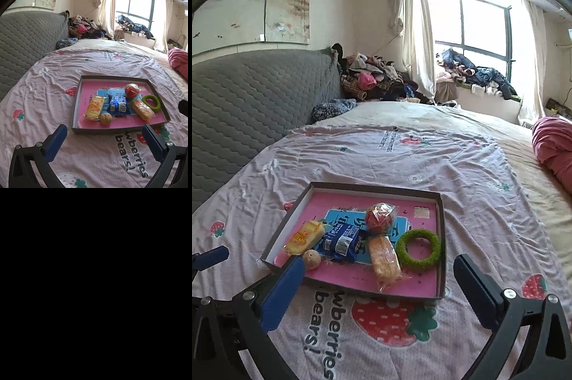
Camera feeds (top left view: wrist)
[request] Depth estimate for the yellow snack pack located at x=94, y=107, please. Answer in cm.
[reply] Depth: 25.4 cm.
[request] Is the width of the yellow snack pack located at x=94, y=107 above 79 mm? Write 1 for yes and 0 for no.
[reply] 0
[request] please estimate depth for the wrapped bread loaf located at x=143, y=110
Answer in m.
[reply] Estimated at 0.259 m.
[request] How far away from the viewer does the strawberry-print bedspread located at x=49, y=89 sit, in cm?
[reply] It's 32.7 cm away.
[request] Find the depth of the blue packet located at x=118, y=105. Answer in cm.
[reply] Looks like 26.8 cm.
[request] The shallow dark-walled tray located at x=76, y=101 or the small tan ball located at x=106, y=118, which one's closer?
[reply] Should be the small tan ball.
